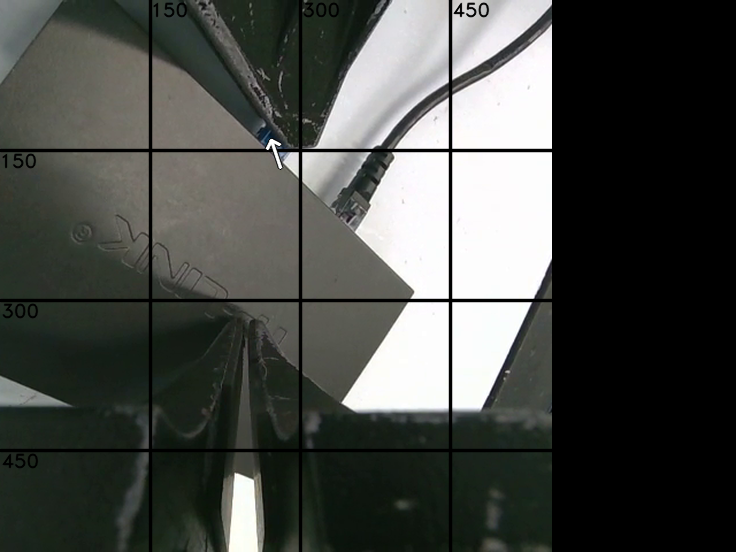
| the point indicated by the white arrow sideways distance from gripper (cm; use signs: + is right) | +1.1 |
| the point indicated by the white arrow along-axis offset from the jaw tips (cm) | 5.3 |
